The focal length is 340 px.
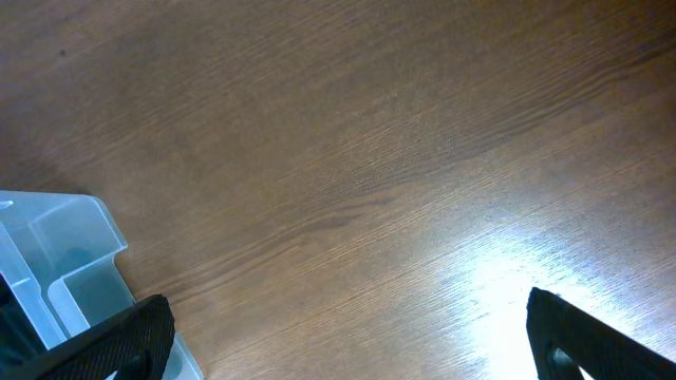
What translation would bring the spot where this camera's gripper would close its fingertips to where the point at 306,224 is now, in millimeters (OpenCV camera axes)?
(-28, 2, 257)

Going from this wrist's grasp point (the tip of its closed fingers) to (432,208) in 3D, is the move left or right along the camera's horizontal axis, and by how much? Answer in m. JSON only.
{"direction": "right", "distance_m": 0.100}

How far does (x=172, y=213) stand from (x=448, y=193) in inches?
11.16

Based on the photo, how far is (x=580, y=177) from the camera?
0.35 m

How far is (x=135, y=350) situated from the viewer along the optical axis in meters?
0.08

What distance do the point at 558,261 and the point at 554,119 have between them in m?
0.15

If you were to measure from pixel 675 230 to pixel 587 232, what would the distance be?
8.9 centimetres

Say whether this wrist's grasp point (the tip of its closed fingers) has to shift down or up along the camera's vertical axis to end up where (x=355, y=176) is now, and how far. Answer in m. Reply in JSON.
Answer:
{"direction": "up", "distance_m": 0.047}

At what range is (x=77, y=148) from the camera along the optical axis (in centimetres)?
35.0

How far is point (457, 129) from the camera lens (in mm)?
347

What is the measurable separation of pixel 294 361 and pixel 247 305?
76 mm

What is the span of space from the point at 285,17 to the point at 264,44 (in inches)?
1.37

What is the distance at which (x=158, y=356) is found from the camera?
89 mm

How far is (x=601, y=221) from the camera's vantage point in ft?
1.15

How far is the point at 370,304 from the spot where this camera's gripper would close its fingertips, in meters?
0.28

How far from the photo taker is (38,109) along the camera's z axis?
1.144 ft

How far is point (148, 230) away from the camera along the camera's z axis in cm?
35.2

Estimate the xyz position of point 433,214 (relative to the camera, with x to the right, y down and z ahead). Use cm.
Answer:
(10.1, 2.7, 35.1)

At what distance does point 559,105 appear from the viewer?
1.135 feet

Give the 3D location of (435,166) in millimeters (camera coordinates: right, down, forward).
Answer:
(103, -23, 349)

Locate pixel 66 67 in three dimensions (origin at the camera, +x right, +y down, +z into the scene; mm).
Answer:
(-275, -125, 347)

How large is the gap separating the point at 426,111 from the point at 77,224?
373 millimetres
